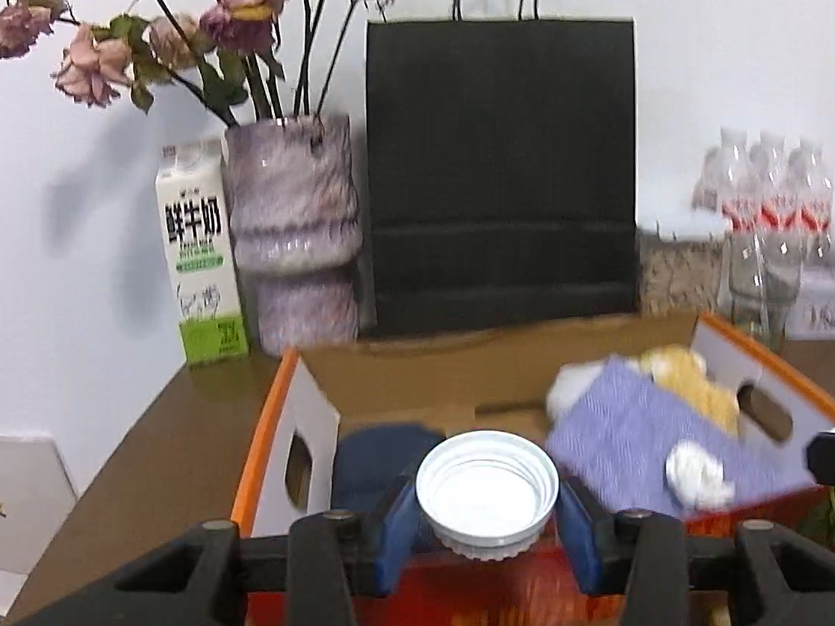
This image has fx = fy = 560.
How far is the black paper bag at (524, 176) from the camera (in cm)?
52.4
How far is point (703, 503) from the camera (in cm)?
27.7
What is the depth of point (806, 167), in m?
0.599
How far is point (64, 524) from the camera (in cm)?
29.9
